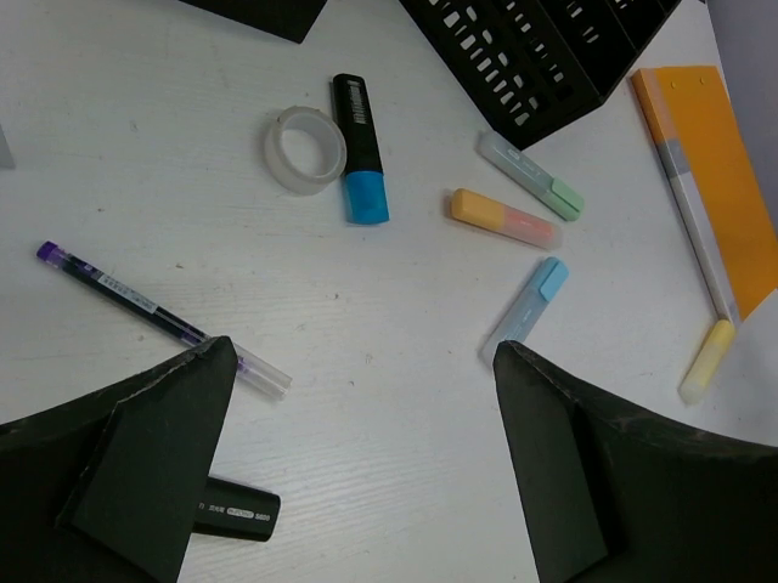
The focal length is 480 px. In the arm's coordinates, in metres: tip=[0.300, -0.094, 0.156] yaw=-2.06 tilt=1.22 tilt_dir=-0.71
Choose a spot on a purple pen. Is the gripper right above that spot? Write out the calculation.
Purple pen: at (255, 371)
Where the gripper would land: (240, 383)
Gap right in the picture ≈ 0.008 m
Gap up in the picture ≈ 0.006 m
Picture right, in the arm's axes = (cos(yaw), sin(yaw)) = (cos(-2.06), sin(-2.06)) = (-0.470, -0.883)
Picture up, in the arm's axes = (-sin(yaw), cos(yaw)) = (0.883, -0.470)
Move = gap right · picture right + gap up · picture up = 0.008 · (-0.470, -0.883) + 0.006 · (0.883, -0.470) = (0.002, -0.010) m
New position = tip + move = (0.300, -0.094) + (0.002, -0.010) = (0.302, -0.104) m
Length of the move = √(0.002² + (-0.010)²) = 0.010 m
Lined up (within 0.02 m)? 0.010 < 0.02, so yes
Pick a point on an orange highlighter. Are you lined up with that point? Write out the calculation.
Orange highlighter: at (471, 207)
Where the gripper would land: (240, 383)
Gap right in the picture ≈ 0.151 m
Gap up in the picture ≈ 0.135 m
Picture right, in the arm's axes = (cos(yaw), sin(yaw)) = (cos(-2.06), sin(-2.06)) = (-0.470, -0.883)
Picture up, in the arm's axes = (-sin(yaw), cos(yaw)) = (0.883, -0.470)
Move = gap right · picture right + gap up · picture up = 0.151 · (-0.470, -0.883) + 0.135 · (0.883, -0.470) = (0.048, -0.197) m
New position = tip + move = (0.300, -0.094) + (0.048, -0.197) = (0.348, -0.291) m
Length of the move = √(0.048² + (-0.197)²) = 0.203 m
Lined up (within 0.02 m)? 0.203 ≥ 0.02, so no
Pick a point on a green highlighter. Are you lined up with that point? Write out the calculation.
Green highlighter: at (539, 182)
Where the gripper would land: (240, 383)
Gap right in the picture ≈ 0.232 m
Gap up in the picture ≈ 0.179 m
Picture right, in the arm's axes = (cos(yaw), sin(yaw)) = (cos(-2.06), sin(-2.06)) = (-0.470, -0.883)
Picture up, in the arm's axes = (-sin(yaw), cos(yaw)) = (0.883, -0.470)
Move = gap right · picture right + gap up · picture up = 0.232 · (-0.470, -0.883) + 0.179 · (0.883, -0.470) = (0.049, -0.289) m
New position = tip + move = (0.300, -0.094) + (0.049, -0.289) = (0.349, -0.383) m
Length of the move = √(0.049² + (-0.289)²) = 0.293 m
Lined up (within 0.02 m)? 0.293 ≥ 0.02, so no
